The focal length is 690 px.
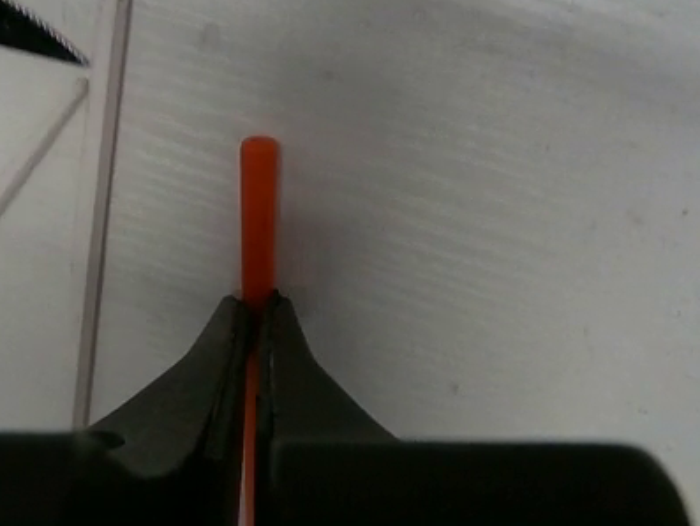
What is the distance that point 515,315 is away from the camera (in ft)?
0.487

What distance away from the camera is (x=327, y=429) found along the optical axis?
81mm

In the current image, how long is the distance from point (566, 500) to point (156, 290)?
125mm

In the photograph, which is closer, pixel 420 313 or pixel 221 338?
pixel 221 338

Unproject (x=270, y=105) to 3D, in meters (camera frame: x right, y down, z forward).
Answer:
(-0.015, -0.030, 0.132)

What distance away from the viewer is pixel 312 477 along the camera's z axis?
33mm

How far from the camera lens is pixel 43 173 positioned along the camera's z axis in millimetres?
137

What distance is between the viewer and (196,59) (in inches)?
5.05

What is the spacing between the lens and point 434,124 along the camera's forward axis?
133mm

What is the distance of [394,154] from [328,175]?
1.3 cm

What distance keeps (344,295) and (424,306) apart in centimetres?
1.7

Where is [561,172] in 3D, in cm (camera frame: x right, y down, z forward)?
(4.1, -1.8, 13.7)

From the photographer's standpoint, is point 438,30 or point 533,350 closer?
point 438,30

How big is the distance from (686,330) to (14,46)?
0.484ft

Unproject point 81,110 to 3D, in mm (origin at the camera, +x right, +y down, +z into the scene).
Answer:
(-53, -30, 132)

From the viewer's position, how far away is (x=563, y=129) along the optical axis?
0.133m

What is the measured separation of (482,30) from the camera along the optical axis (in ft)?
0.414

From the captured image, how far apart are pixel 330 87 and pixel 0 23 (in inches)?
2.56

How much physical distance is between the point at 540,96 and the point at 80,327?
108mm

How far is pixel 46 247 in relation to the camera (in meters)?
0.144

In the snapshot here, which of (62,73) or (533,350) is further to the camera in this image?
(533,350)
